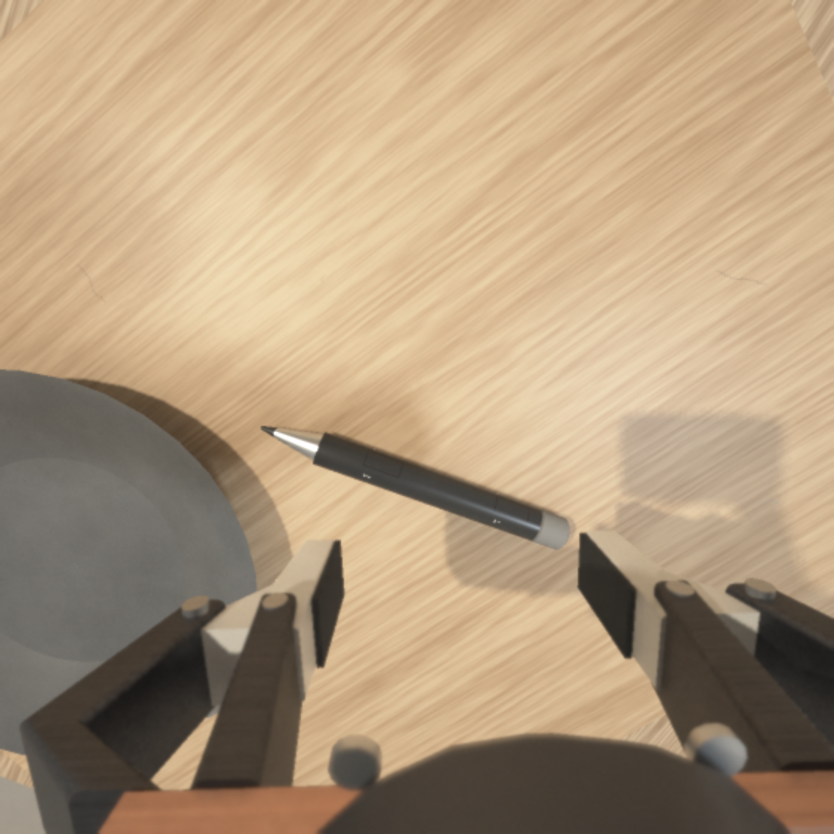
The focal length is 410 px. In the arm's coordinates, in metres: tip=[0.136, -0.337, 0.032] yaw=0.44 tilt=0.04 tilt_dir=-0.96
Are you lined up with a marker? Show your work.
Marker: pixel (426, 486)
Going straight down, the gripper lands at: (442, 474)
Gap right in the image ≈ -0.007 m
Gap up in the image ≈ -0.002 m
Image right, in the arm's axes = (cos(yaw), sin(yaw)) = (cos(0.44), sin(0.44)) = (0.905, 0.426)
Image up, in the arm's axes = (-sin(yaw), cos(yaw)) = (-0.426, 0.905)
Move = gap right × image right + gap up × image up = -0.007 × (0.905, 0.426) + (-0.002) × (-0.426, 0.905) = (-0.005, -0.005) m
Goal = tip + move = (0.136, -0.337) + (-0.005, -0.005) = (0.131, -0.342) m
Length of the move = √((-0.005)² + (-0.005)²) = 0.007 m
Lined up (within 0.02 m)? 0.007 < 0.02, so yes
